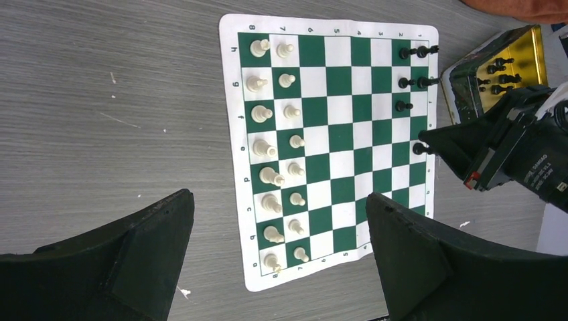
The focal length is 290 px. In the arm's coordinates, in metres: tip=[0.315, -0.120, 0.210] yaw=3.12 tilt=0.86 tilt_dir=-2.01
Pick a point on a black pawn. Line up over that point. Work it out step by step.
Black pawn: at (405, 83)
Spot straight below the gripper: (207, 161)
Gap right in the picture ≈ 0.280 m
Gap up in the picture ≈ 0.104 m
Picture right, in the arm's axes = (cos(yaw), sin(yaw)) = (cos(3.12), sin(3.12)) = (-1.000, 0.022)
Picture up, in the arm's axes = (-sin(yaw), cos(yaw)) = (-0.022, -1.000)
Move = gap right × picture right + gap up × picture up = 0.280 × (-1.000, 0.022) + 0.104 × (-0.022, -1.000) = (-0.282, -0.098) m
Target = tip + move = (0.315, -0.120) + (-0.282, -0.098) = (0.033, -0.218) m
Distance to move = √((-0.282)² + (-0.098)²) = 0.299 m
Lined up before moving (within 0.02 m)? 0.299 ≥ 0.02, so no
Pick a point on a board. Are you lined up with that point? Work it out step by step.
Board: at (358, 160)
Spot straight below the gripper: (207, 161)
Gap right in the picture ≈ 0.208 m
Gap up in the picture ≈ -0.007 m
Picture right, in the arm's axes = (cos(yaw), sin(yaw)) = (cos(3.12), sin(3.12)) = (-1.000, 0.022)
Picture up, in the arm's axes = (-sin(yaw), cos(yaw)) = (-0.022, -1.000)
Move = gap right × picture right + gap up × picture up = 0.208 × (-1.000, 0.022) + (-0.007) × (-0.022, -1.000) = (-0.208, 0.012) m
Target = tip + move = (0.315, -0.120) + (-0.208, 0.012) = (0.107, -0.108) m
Distance to move = √((-0.208)² + 0.012²) = 0.208 m
Lined up (within 0.02 m)? 0.208 ≥ 0.02, so no
